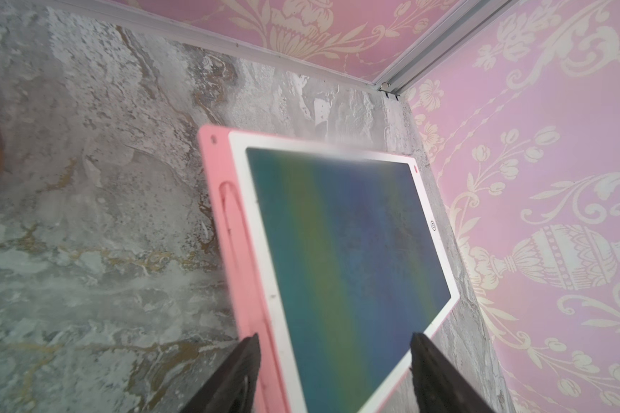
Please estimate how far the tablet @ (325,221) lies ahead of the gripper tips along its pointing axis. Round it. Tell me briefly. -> Roughly 10 centimeters ahead of the tips.
